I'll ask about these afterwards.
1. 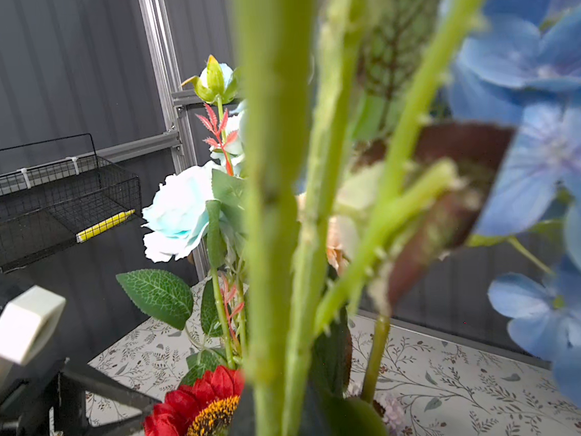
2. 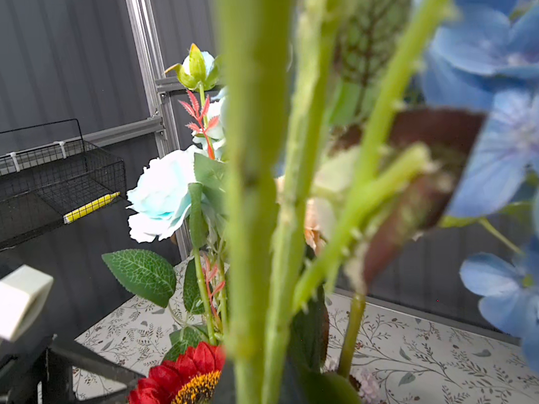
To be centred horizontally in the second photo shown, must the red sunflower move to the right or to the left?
right
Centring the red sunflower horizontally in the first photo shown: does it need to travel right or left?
right
